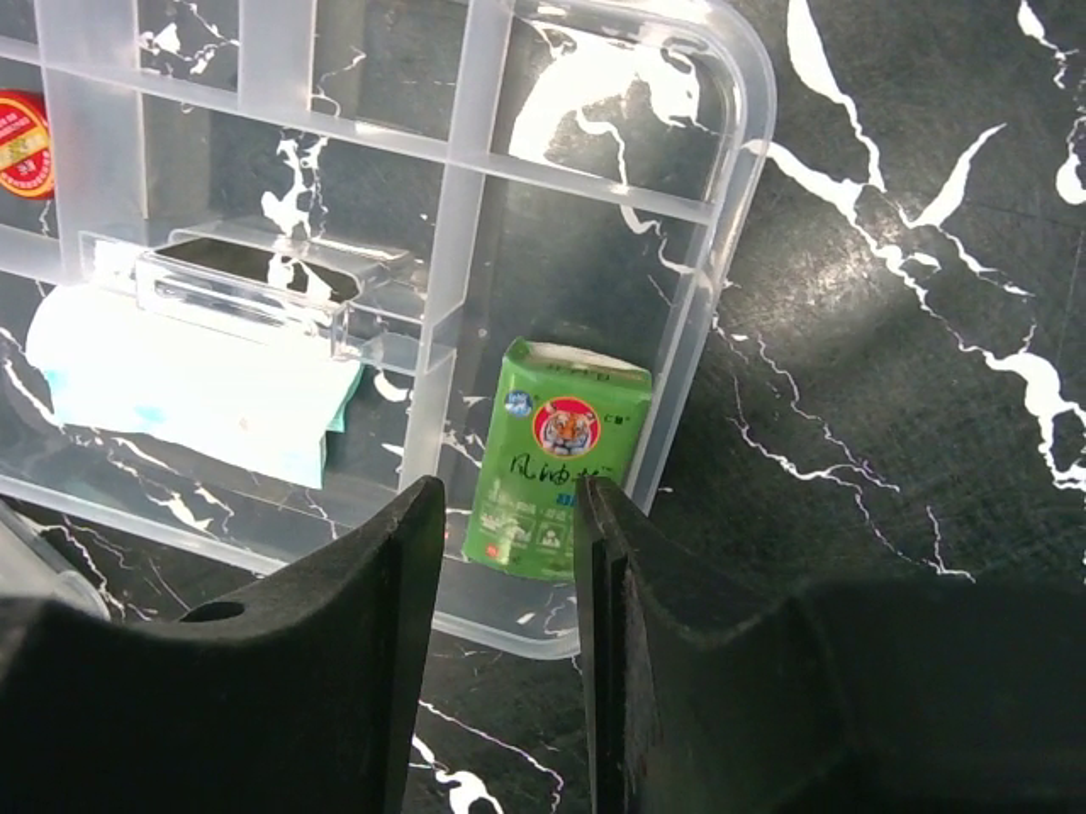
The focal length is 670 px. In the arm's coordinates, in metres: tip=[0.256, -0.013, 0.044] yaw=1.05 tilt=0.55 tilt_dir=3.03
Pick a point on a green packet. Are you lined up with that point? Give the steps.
Green packet: pixel (570, 407)
Going straight down, the gripper lands at: (517, 471)
Offset right in the picture ≈ 0.012 m
Offset up in the picture ≈ 0.017 m
Picture right, in the arm's axes = (cos(yaw), sin(yaw)) = (cos(1.05), sin(1.05)) = (0.498, 0.867)
Picture up, in the arm's axes = (-sin(yaw), cos(yaw)) = (-0.867, 0.498)
Move = offset right * picture right + offset up * picture up = 0.012 * (0.498, 0.867) + 0.017 * (-0.867, 0.498) = (-0.009, 0.019) m
New position = tip + move = (0.256, -0.013) + (-0.009, 0.019) = (0.247, 0.006) m
Distance to move = sqrt((-0.009)^2 + 0.019^2) = 0.021 m
Lined up (within 0.02 m)? 0.021 >= 0.02, so no
